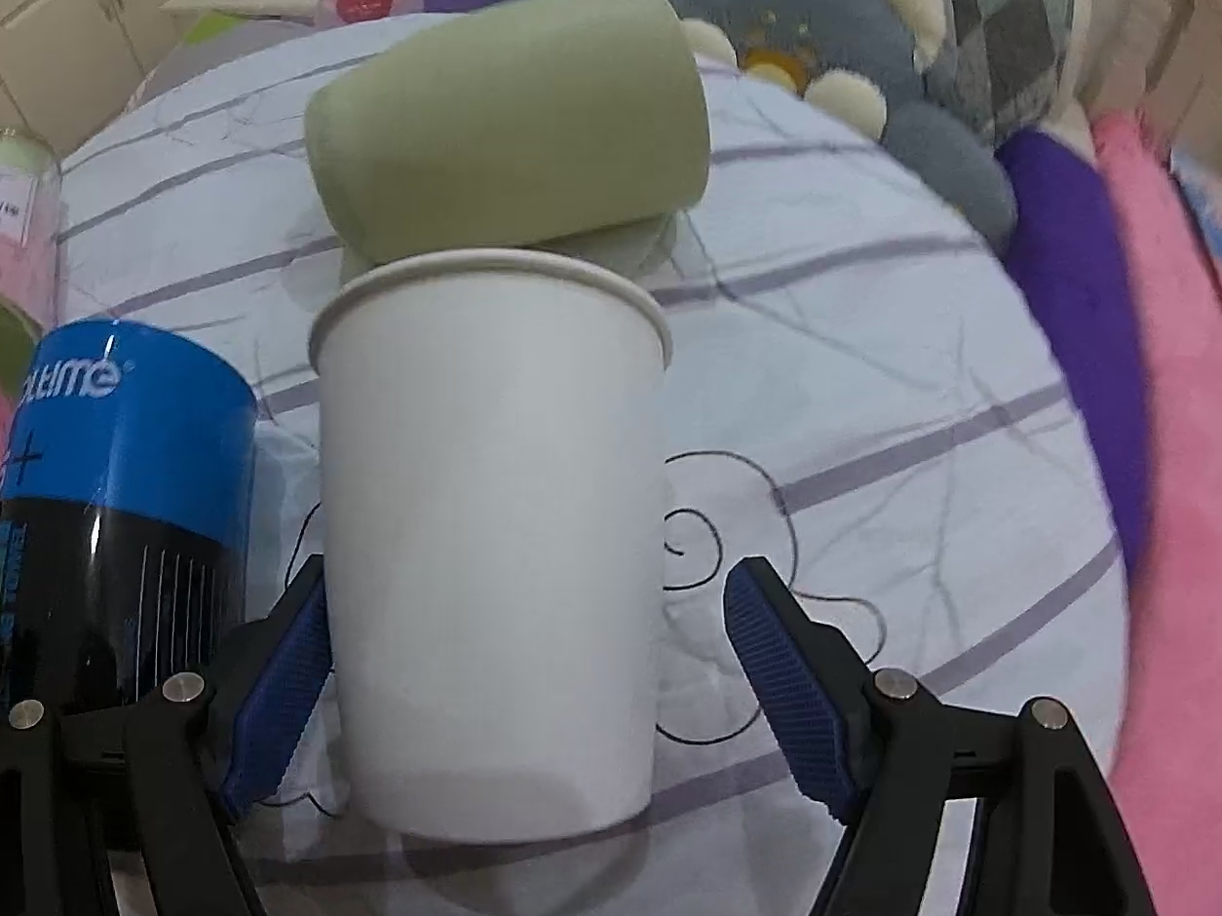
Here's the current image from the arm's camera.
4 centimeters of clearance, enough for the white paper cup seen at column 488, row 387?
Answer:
No.
